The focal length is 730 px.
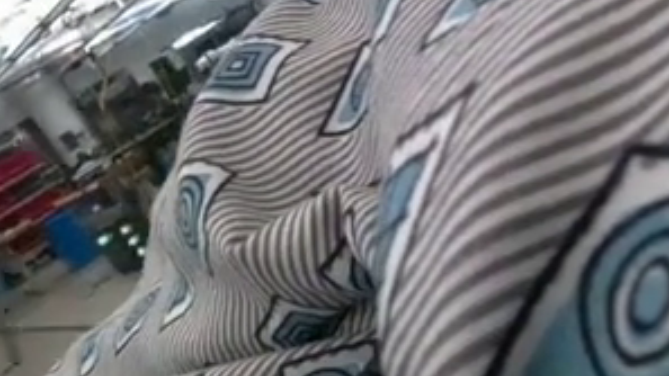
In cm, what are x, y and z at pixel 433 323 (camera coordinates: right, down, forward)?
(0.8, 1.1, 5.7)

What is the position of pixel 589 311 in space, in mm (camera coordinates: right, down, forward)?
(18, 9, 50)

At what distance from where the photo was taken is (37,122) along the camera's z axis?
176.61 inches

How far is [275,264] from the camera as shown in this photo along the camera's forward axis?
100 mm

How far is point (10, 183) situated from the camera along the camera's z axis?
4.542 m

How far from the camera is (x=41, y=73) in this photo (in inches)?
173.78

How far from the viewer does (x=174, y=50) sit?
453.0 cm

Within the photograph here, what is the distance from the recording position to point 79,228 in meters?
4.672

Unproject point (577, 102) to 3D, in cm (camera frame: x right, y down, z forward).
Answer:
(1.9, -0.7, 5.5)

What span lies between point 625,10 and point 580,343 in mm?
27

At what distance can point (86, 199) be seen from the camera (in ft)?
15.264

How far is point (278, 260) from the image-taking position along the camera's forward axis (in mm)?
99

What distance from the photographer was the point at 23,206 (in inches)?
180.79
